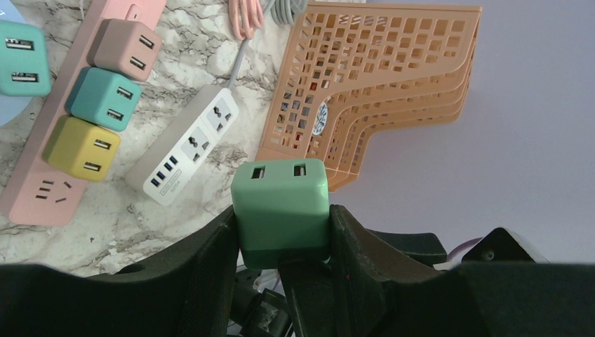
What's the z-distance of the white power strip at pixel [160, 175] from the camera? Reply in plain English. It's roughly 329 millimetres from the lens.
open gripper how much for the white power strip at pixel [160, 175]? Reply in plain English. Something like 55 millimetres.
What's your best estimate of how long the white power strip at pixel [160, 175] is? Reply in plain English. close to 156 millimetres
what is distance of the pink power strip at pixel [40, 198] to the camera
Reply in plain English. That's 239 millimetres.
